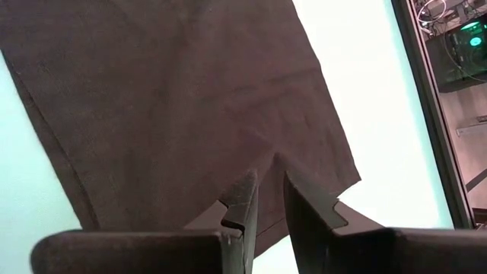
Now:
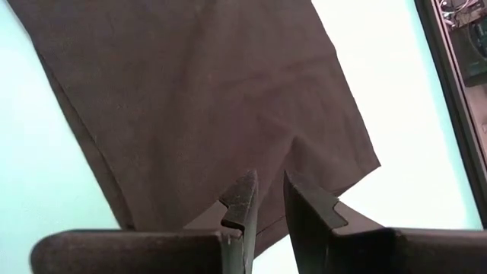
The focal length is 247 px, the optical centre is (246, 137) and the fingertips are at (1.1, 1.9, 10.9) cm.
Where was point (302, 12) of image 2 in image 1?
[287, 26]
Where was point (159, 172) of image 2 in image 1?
[135, 185]
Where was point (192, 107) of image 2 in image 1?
[173, 120]
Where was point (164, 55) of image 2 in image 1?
[145, 66]
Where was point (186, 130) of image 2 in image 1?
[165, 143]
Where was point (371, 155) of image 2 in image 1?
[352, 170]
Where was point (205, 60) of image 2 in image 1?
[187, 71]
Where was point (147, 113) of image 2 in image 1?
[124, 125]
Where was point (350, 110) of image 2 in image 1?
[333, 125]
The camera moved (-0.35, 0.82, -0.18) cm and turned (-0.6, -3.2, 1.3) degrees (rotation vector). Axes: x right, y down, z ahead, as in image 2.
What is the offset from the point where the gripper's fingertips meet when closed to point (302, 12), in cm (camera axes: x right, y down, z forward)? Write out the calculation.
Same point in image 1: (287, 26)
Lens distortion: small
Corrected for the turn = (287, 26) rotated by (0.6, 3.2, -1.3) degrees = (299, 21)
Shift in y = 21 - 12 = 9 px, too small to triangulate
Estimated depth ≈ 23.7 cm
Right of the camera = (x - centre x) × depth / focal length = (302 - 246) × 23.7 / 247 = 5.4 cm
Down from the camera = (y - centre y) × depth / focal length = (12 - 137) × 23.7 / 247 = -12.0 cm
Offset = (right, down, depth) - fingertips = (5.4, -12.0, 23.7) - (1.1, 1.9, 10.9) = (4.3, -13.9, 12.8) cm
Would the fingertips close on that exact spot? no
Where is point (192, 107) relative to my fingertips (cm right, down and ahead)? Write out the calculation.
Same point in image 1: (173, 120)
Lens distortion: small
Corrected for the turn = (173, 120) rotated by (0.6, 3.2, -1.3) degrees = (187, 119)
Shift in y = 119 - 107 = 12 px
Pixels from centre = 119 - 137 = -18 px
Depth = (focal length × move down - pixels from centre × move ahead) / shift = (247 × 0.82 - (-18) × (-0.18)) / 12 = (202.54 - 3.24) / 12 = 199.3 / 12 = 16.6 cm
Right of the camera = (x - centre x) × depth / focal length = (192 - 246) × 16.6 / 247 = -3.6 cm
Down from the camera = (y - centre y) × depth / focal length = (107 - 137) × 16.6 / 247 = -2.0 cm
Offset = (right, down, depth) - fingertips = (-3.6, -2.0, 16.6) - (1.1, 1.9, 10.9) = (-4.7, -3.9, 5.7) cm
Would the fingertips close on that exact spot? no
